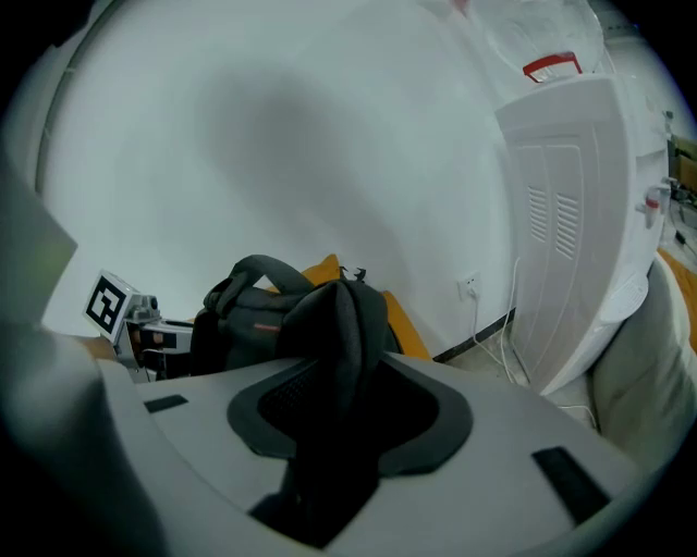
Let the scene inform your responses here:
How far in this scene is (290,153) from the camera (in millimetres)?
273

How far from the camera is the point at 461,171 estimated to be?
11.95 inches

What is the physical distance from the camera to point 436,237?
36.9 centimetres

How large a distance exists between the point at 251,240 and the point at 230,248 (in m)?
0.06

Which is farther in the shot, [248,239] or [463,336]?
[463,336]

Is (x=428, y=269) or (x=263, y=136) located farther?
(x=428, y=269)

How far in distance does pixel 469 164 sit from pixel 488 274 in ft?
1.10

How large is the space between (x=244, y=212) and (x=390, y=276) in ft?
1.23

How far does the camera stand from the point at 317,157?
0.921 feet

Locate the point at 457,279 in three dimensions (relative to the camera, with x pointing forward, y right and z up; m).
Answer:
(0.428, 0.317, -0.013)

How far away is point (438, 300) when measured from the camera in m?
0.46

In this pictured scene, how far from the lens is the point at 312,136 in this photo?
0.26 meters

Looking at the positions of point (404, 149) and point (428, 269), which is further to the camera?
point (428, 269)

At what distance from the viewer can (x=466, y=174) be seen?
307mm

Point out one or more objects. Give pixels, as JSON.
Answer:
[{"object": "white water dispenser", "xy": [565, 217]}]

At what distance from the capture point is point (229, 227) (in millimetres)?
321

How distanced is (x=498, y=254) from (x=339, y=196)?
0.49m

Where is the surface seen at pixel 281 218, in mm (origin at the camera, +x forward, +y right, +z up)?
(326, -146, 121)
